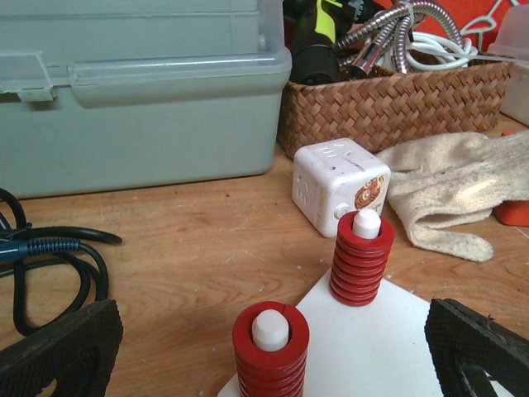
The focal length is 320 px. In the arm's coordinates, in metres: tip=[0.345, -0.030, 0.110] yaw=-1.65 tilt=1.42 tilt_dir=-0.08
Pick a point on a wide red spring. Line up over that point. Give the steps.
Wide red spring: pixel (269, 374)
Spot straight below the gripper: (273, 370)
Offset right in the image ~ -0.002 m
Offset up in the image ~ 0.001 m
Image right, in the arm's axes = (cos(yaw), sin(yaw)) = (cos(-1.65), sin(-1.65)) = (-0.079, -0.997)
Image up, in the arm's axes = (-sin(yaw), cos(yaw)) = (0.997, -0.079)
Move = offset right * image right + offset up * image up = -0.002 * (-0.079, -0.997) + 0.001 * (0.997, -0.079) = (0.001, 0.002) m
Goal = tip + move = (0.345, -0.030) + (0.001, 0.002) = (0.346, -0.028) m
Distance to move = sqrt(0.001**2 + 0.002**2) = 0.002 m
Lined up to begin with (within 0.02 m)? 0.002 < 0.02, so yes
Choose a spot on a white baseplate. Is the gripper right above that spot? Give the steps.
White baseplate: pixel (368, 351)
Spot straight below the gripper: (273, 370)
Offset right in the image ~ 0.050 m
Offset up in the image ~ 0.037 m
Image right, in the arm's axes = (cos(yaw), sin(yaw)) = (cos(-1.65), sin(-1.65)) = (-0.079, -0.997)
Image up, in the arm's axes = (-sin(yaw), cos(yaw)) = (0.997, -0.079)
Move = offset right * image right + offset up * image up = 0.050 * (-0.079, -0.997) + 0.037 * (0.997, -0.079) = (0.033, -0.053) m
Goal = tip + move = (0.345, -0.030) + (0.033, -0.053) = (0.378, -0.083) m
Distance to move = sqrt(0.033**2 + (-0.053)**2) = 0.062 m
Lined up (within 0.02 m)? 0.062 >= 0.02, so no
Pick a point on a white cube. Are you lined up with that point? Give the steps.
White cube: pixel (339, 179)
Spot straight below the gripper: (273, 370)
Offset right in the image ~ 0.046 m
Offset up in the image ~ 0.137 m
Image right, in the arm's axes = (cos(yaw), sin(yaw)) = (cos(-1.65), sin(-1.65)) = (-0.079, -0.997)
Image up, in the arm's axes = (-sin(yaw), cos(yaw)) = (0.997, -0.079)
Move = offset right * image right + offset up * image up = 0.046 * (-0.079, -0.997) + 0.137 * (0.997, -0.079) = (0.133, -0.057) m
Goal = tip + move = (0.345, -0.030) + (0.133, -0.057) = (0.478, -0.087) m
Distance to move = sqrt(0.133**2 + (-0.057)**2) = 0.145 m
Lined up (within 0.02 m)? 0.145 >= 0.02, so no
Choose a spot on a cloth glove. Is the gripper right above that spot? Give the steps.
Cloth glove: pixel (450, 178)
Spot straight below the gripper: (273, 370)
Offset right in the image ~ 0.143 m
Offset up in the image ~ 0.167 m
Image right, in the arm's axes = (cos(yaw), sin(yaw)) = (cos(-1.65), sin(-1.65)) = (-0.079, -0.997)
Image up, in the arm's axes = (-sin(yaw), cos(yaw)) = (0.997, -0.079)
Move = offset right * image right + offset up * image up = 0.143 * (-0.079, -0.997) + 0.167 * (0.997, -0.079) = (0.155, -0.156) m
Goal = tip + move = (0.345, -0.030) + (0.155, -0.156) = (0.500, -0.186) m
Distance to move = sqrt(0.155**2 + (-0.156)**2) = 0.220 m
Lined up (within 0.02 m)? 0.220 >= 0.02, so no
